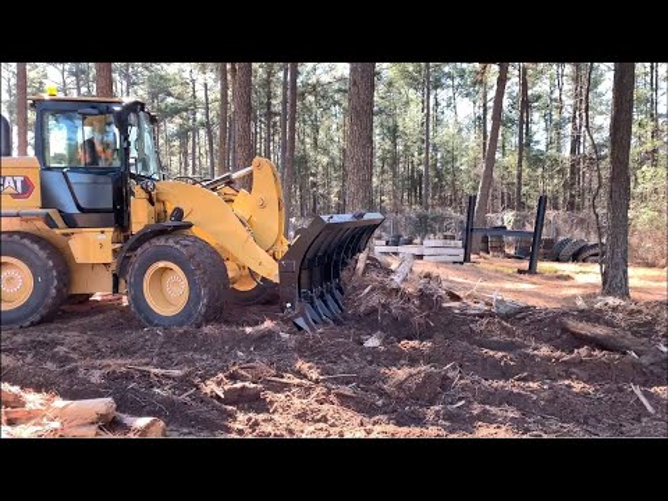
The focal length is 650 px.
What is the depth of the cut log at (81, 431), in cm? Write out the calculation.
Endpoints: (59, 430), (98, 430)
Physical span ≈ 16.0 cm
Span in the image = 98 - 59 = 39 px
Distance = focal length * physical span / span in the image = 650 * 16.0 / 39 = 266.7 cm
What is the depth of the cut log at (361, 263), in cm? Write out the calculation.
Endpoints: (366, 247), (358, 277)
Physical span ≈ 30.3 cm
Span in the image = sqrt((366 - 358)^2 + (277 - 247)^2) = 31 px
Distance = focal length * physical span / span in the image = 650 * 30.3 / 31 = 635.3 cm
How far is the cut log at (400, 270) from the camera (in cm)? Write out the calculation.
Endpoints: (412, 254), (393, 286)
Physical span ≈ 33.3 cm
Span in the image = sqrt((412 - 393)^2 + (286 - 254)^2) = 37 px
Distance = focal length * physical span / span in the image = 650 * 33.3 / 37 = 585.0 cm
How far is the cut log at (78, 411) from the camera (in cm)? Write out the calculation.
Endpoints: (48, 414), (116, 410)
Physical span ≈ 28.8 cm
Span in the image = sqrt((116 - 48)^2 + (414 - 410)^2) = 68 px
Distance = focal length * physical span / span in the image = 650 * 28.8 / 68 = 275.3 cm
